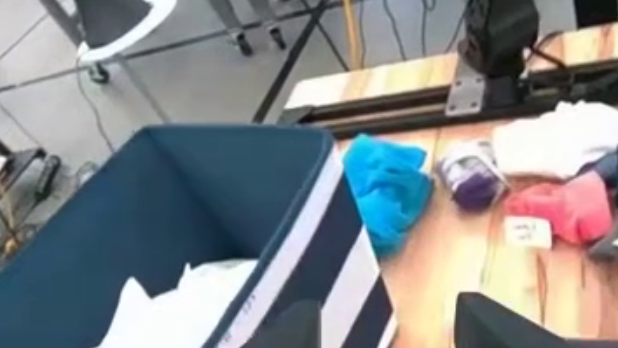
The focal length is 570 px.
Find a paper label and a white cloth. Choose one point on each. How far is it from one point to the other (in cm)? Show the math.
Paper label: at (526, 229), depth ≈ 61.4 cm
White cloth: at (549, 146), depth ≈ 62.6 cm
Offset across the image ≈ 9.8 cm
Depth offset = 62.6 - 61.4 = 1.2 cm
Total distance = √(offset across the image² + depth offset²) = √(9.8² + 1.2²) = 9.9 cm
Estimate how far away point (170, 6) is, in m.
1.869
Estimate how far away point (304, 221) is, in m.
0.419
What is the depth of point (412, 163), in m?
0.686
